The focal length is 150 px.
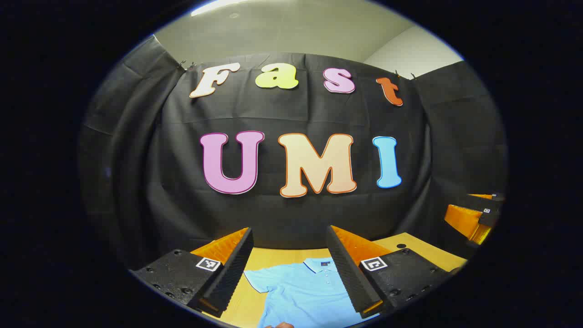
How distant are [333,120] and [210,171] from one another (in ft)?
2.048

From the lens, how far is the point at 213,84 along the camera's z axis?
67.1 centimetres

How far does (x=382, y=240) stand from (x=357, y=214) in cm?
26.1

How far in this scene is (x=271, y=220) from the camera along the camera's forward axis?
57.7cm

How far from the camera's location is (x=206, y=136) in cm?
59.0

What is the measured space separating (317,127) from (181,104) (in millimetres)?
829

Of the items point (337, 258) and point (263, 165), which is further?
point (263, 165)

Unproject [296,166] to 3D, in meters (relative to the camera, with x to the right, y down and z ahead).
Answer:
(0.021, 0.002, 0.593)

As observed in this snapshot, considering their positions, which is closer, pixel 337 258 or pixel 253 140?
pixel 337 258

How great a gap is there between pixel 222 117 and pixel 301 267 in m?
0.821

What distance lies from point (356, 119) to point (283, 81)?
45.7 centimetres

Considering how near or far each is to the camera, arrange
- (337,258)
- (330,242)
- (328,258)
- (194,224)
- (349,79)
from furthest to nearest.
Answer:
1. (349,79)
2. (194,224)
3. (328,258)
4. (330,242)
5. (337,258)

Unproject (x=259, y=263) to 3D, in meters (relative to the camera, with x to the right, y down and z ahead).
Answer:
(-0.129, 0.448, 0.449)

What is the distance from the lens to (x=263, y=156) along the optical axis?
595 millimetres

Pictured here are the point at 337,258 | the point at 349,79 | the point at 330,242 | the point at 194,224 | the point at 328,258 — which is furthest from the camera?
the point at 349,79

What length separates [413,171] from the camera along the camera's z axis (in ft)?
1.940

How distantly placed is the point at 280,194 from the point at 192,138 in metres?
0.537

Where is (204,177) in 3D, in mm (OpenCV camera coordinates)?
(-395, 63, 578)

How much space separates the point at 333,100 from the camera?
25.60 inches

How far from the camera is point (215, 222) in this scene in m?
0.571

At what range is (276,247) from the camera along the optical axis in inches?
22.67

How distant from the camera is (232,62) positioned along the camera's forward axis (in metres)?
0.701

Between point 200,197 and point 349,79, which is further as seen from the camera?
point 349,79
